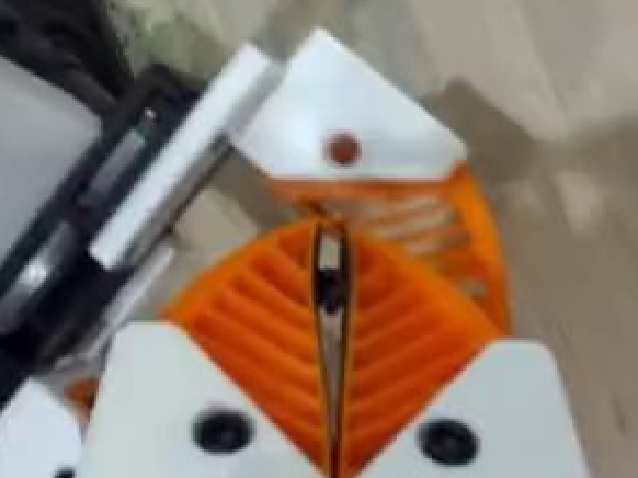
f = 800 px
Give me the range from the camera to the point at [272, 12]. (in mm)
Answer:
396 millimetres.
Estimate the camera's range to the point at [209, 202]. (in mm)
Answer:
426 millimetres.
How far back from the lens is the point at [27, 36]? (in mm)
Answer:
245 millimetres.
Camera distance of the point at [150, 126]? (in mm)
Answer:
209 millimetres.
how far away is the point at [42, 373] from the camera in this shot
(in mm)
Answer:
247 millimetres.
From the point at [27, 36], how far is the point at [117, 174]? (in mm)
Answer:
67 millimetres.
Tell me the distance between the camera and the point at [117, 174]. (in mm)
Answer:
211 millimetres.
